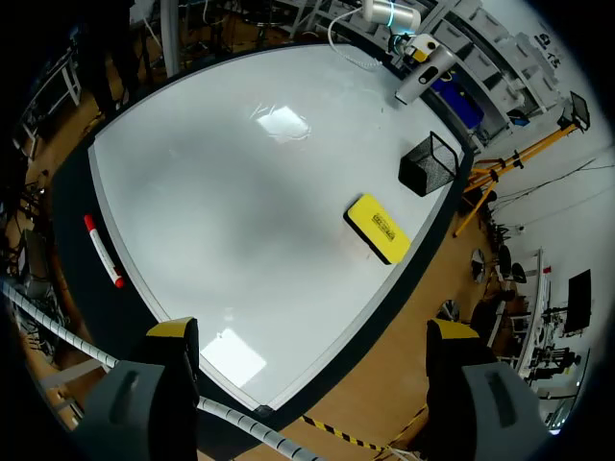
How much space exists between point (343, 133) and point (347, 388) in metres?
1.290

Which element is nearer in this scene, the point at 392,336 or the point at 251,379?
the point at 251,379

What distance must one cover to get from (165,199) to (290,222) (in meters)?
0.183

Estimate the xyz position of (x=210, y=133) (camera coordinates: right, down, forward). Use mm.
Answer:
(-163, -164, 267)

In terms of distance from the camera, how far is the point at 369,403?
3.159ft

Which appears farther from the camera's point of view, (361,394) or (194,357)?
(361,394)

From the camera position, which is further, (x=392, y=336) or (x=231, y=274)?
(x=392, y=336)

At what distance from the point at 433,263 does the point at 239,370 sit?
62.22 inches

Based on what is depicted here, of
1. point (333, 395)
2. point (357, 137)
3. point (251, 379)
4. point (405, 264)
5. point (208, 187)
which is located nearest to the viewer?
point (251, 379)

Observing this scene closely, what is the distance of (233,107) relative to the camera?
0.950 feet

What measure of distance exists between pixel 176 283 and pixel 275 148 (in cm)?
24.2

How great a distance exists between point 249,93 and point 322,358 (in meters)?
0.466

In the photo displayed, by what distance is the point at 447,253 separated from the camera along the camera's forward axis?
1.468m

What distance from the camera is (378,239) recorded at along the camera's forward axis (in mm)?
279

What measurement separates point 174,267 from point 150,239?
0.178ft

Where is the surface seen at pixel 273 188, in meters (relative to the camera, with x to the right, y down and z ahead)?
(-0.055, -0.065, 0.276)

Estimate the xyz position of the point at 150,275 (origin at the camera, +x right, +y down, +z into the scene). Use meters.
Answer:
(-0.209, 0.052, 0.196)

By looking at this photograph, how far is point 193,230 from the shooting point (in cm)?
22.9

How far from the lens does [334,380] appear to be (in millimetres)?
237

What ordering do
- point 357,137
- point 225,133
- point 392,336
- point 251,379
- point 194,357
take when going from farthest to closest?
point 392,336 > point 357,137 > point 225,133 > point 251,379 > point 194,357

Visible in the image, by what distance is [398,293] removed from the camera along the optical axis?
11.96 inches

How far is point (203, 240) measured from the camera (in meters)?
0.230

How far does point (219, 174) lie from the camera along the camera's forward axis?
0.842 ft
